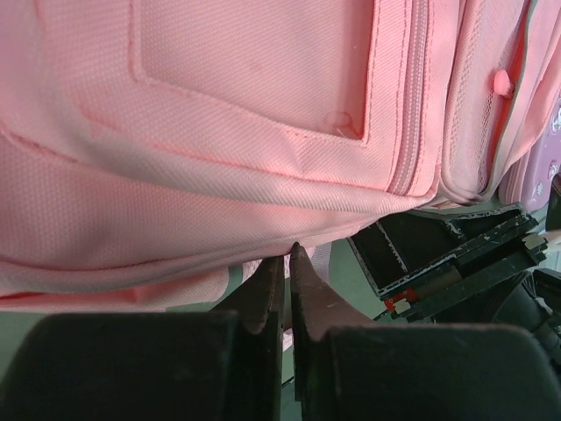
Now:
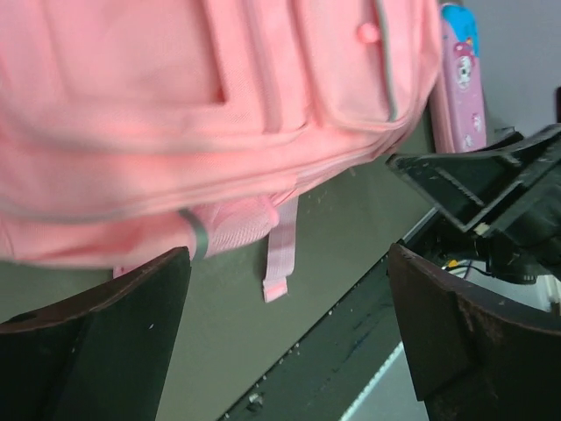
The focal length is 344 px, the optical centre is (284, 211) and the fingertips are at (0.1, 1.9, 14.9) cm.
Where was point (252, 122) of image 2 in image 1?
[380, 172]
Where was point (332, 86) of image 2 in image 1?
[457, 141]
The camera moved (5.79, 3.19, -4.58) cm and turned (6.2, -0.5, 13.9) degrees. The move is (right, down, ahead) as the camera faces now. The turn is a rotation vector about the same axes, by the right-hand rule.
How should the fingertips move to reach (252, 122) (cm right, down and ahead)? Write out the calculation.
Match in image 1: (380, 172)
Lens distortion: small
With the camera's turn undone = (380, 172) rotated by (-6.2, 0.5, -13.9) degrees = (375, 187)
Parallax in x = 375 - 252 = 123 px
Pixels from centre = 375 - 284 = 91 px
Depth = (focal length × move right - pixels from centre × move ahead) / parallax = (344 × 5.79 - 91 × (-4.58)) / 123 = (1991.76 - (-416.78)) / 123 = 2408.54 / 123 = 19.6 cm
Right of the camera = (x - centre x) × depth / focal length = (252 - 284) × 19.6 / 344 = -1.8 cm
Down from the camera = (y - centre y) × depth / focal length = (122 - 211) × 19.6 / 344 = -5.1 cm
Offset = (right, down, depth) - fingertips = (-1.8, -5.1, 19.6) - (0.1, 1.9, 14.9) = (-1.9, -7.0, 4.7) cm
Would the fingertips close on that exact spot? no
